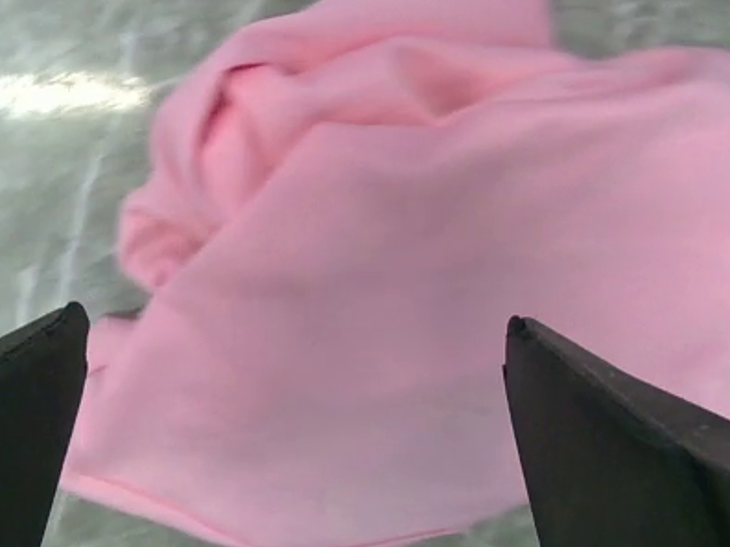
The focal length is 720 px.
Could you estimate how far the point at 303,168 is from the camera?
222 millimetres

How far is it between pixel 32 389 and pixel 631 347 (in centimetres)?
21.2

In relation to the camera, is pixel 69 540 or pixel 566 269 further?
pixel 69 540

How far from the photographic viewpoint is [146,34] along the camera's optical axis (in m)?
0.258

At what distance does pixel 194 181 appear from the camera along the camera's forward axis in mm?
228

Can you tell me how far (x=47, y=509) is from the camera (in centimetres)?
12.7

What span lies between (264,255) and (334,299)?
0.029 metres

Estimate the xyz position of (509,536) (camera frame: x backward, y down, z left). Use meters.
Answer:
(-0.331, 0.118, -0.064)

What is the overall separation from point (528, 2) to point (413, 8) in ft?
0.158

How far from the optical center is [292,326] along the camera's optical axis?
0.246m

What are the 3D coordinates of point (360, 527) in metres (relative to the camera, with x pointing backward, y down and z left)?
(-0.287, 0.100, 0.002)

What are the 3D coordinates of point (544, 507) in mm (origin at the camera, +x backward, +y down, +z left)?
(-128, 40, -31)

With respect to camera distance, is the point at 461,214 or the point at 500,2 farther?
the point at 500,2

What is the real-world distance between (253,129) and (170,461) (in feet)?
0.431

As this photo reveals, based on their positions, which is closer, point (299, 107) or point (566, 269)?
point (299, 107)

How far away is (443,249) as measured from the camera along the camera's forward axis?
245 millimetres

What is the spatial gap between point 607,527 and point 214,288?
16.4cm

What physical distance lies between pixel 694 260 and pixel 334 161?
13.5cm

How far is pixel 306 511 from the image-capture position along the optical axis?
0.282 meters

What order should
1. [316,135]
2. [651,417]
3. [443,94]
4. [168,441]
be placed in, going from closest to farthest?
[651,417]
[316,135]
[443,94]
[168,441]

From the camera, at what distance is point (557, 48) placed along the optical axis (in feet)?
0.976

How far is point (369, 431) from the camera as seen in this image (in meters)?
0.270

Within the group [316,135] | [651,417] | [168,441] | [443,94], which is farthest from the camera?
[168,441]
